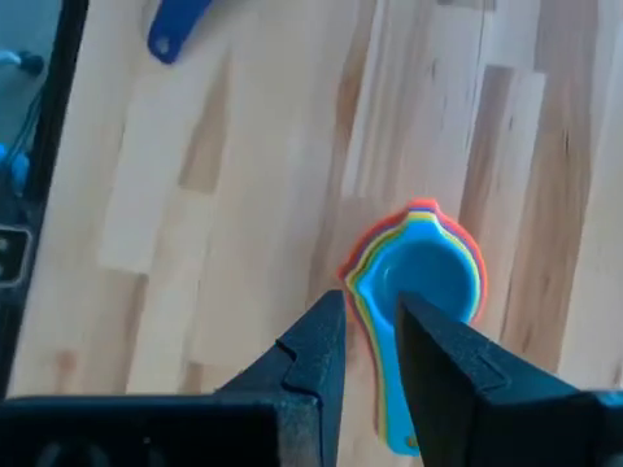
1. Guess how far pixel (597, 60) is from the lens.
(A) 619 mm
(B) 292 mm
(B)
2. Depth to pixel (257, 69), please.
(A) 172 mm
(B) 328 mm
(C) 91 mm
(B)
3. Depth estimate for pixel (523, 171), please.
(A) 150 mm
(B) 296 mm
(B)
4. Let me check the distance from pixel (257, 69) to pixel (565, 247).
(A) 164 mm
(B) 265 mm
(B)
